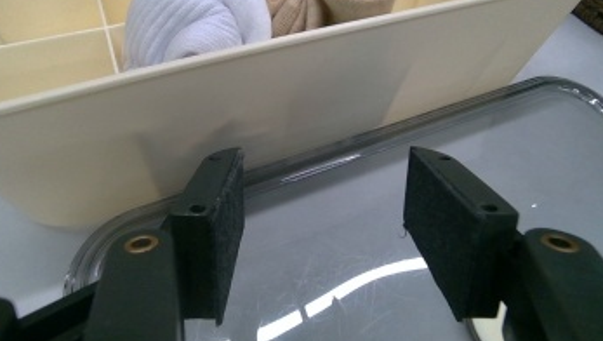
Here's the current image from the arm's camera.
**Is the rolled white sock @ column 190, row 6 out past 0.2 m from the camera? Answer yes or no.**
no

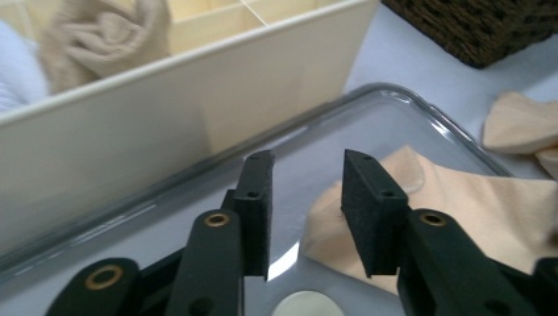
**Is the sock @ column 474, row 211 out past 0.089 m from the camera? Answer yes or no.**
yes

